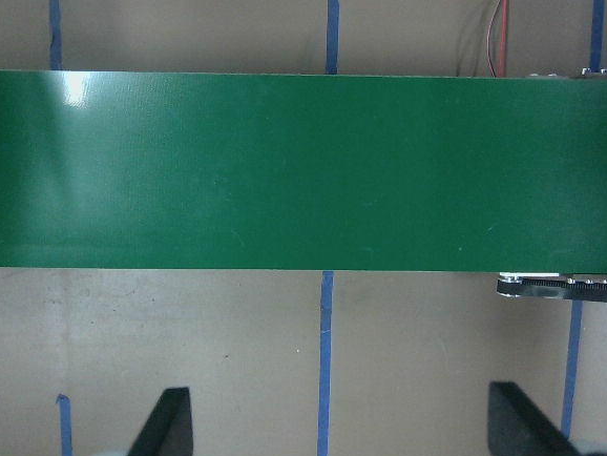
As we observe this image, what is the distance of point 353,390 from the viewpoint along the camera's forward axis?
0.470 metres

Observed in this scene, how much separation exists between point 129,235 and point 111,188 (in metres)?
0.038

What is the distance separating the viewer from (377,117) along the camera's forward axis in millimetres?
363

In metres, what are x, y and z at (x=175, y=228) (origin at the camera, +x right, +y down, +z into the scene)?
(-0.097, 0.000, 0.370)

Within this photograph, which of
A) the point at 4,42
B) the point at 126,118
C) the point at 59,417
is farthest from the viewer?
the point at 59,417

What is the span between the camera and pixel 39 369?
457mm

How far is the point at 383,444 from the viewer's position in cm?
47.9

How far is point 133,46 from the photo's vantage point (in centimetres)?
42.1

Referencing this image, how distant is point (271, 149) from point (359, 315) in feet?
0.613

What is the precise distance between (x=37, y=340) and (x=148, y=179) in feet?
0.701

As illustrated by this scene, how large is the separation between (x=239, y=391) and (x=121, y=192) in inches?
8.77

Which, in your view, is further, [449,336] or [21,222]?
[449,336]

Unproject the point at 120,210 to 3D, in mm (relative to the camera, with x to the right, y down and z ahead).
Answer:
(-139, -13, 368)

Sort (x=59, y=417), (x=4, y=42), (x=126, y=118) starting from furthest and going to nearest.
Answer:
(x=59, y=417)
(x=4, y=42)
(x=126, y=118)

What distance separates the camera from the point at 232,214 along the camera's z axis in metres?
0.370

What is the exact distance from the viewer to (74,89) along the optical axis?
35.5 centimetres

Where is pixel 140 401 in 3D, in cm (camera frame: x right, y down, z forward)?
(-15.6, 16.6, 46.5)

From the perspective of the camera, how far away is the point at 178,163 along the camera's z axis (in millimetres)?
365

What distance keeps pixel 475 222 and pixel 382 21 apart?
0.632 feet

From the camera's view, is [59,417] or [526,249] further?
[59,417]

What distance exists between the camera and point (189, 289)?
45.3 cm

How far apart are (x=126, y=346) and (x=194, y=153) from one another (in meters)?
0.209

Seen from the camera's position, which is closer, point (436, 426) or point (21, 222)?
point (21, 222)
